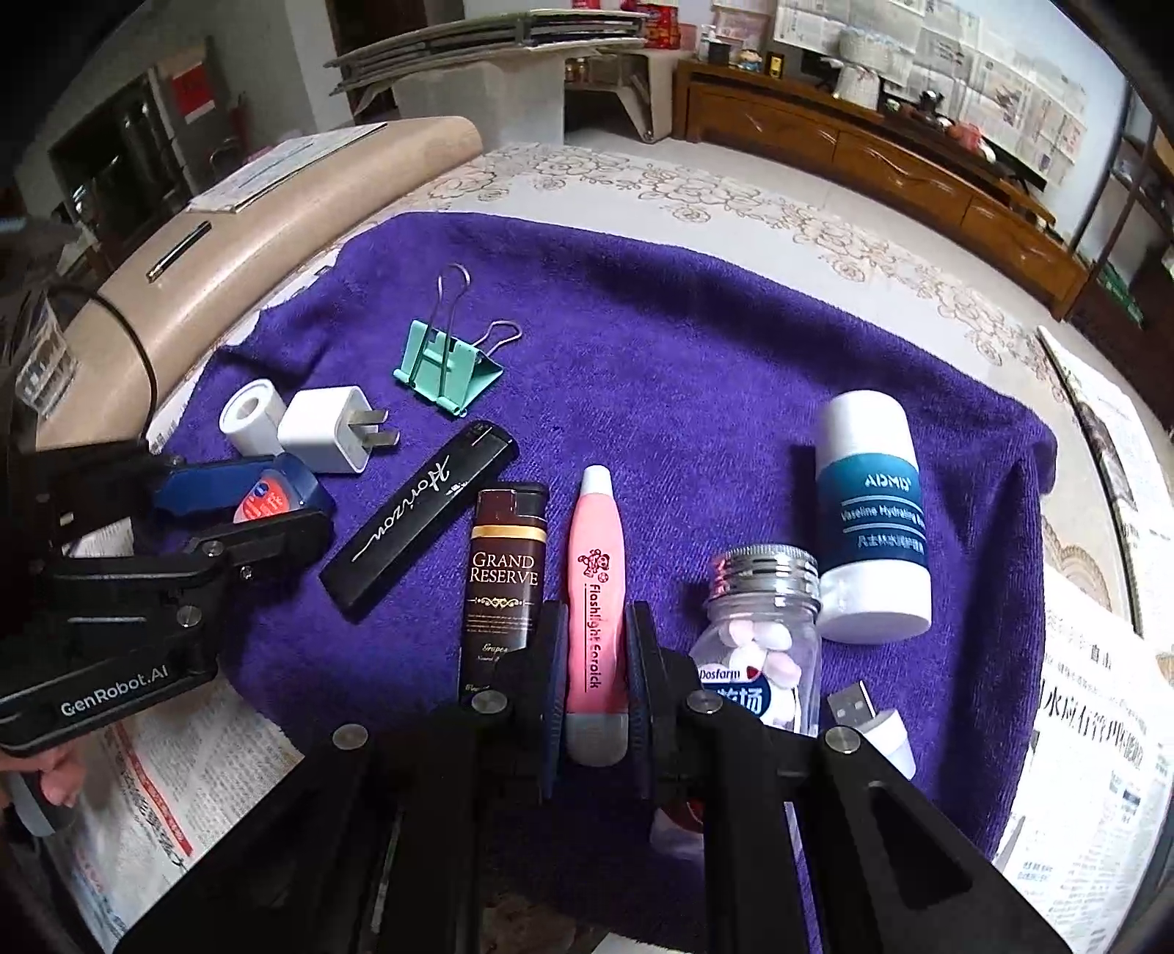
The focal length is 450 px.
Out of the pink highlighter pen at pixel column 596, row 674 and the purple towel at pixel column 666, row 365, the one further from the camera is the purple towel.
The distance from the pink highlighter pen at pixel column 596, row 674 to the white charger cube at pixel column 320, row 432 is 11.8 cm.
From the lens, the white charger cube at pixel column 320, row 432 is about 13.2 cm away.
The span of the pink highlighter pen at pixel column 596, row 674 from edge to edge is 1.4 cm.
